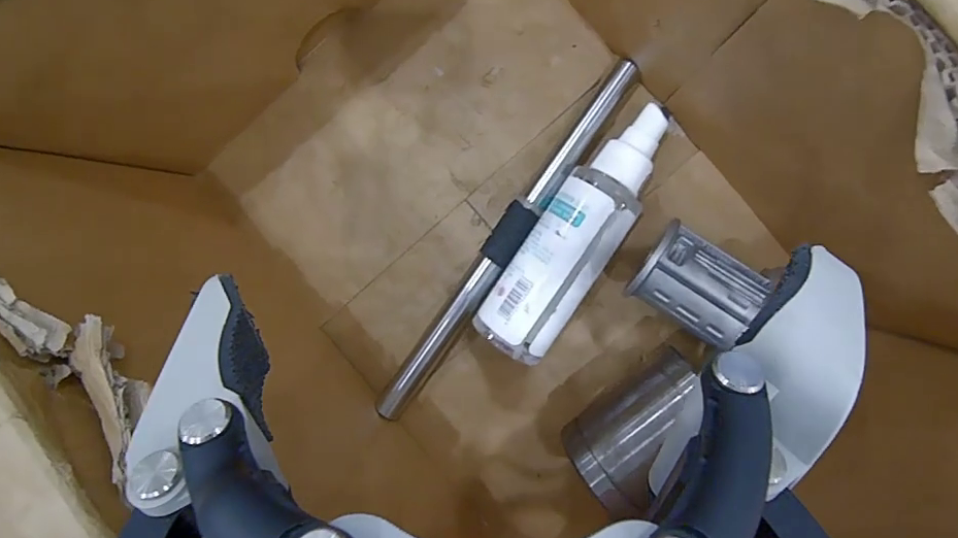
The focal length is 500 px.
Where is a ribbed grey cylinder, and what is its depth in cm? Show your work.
Pixel: (699, 283)
Endpoints: (679, 322), (724, 252)
Size in the image = √((724 − 679)² + (322 − 252)²) = 83 px
Physical size ≈ 3.8 cm
Depth = focal length × physical size / size in the image = 500 × 3.8 / 83 = 22.9 cm
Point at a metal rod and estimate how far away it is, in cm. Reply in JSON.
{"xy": [513, 232], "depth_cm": 25.3}
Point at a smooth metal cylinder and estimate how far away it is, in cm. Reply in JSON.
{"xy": [621, 440], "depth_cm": 22.1}
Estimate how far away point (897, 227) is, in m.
0.154
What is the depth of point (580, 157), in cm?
25.5
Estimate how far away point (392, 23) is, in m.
0.272
